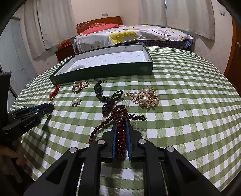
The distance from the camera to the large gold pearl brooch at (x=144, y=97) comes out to 6 inches.
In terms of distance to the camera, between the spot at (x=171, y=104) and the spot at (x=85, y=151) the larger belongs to the spot at (x=171, y=104).
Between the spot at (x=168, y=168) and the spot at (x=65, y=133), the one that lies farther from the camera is the spot at (x=65, y=133).
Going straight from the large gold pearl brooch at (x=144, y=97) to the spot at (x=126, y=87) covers 2 inches.
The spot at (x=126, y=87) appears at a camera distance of 8 inches.
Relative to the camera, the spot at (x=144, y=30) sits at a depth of 27 inches.
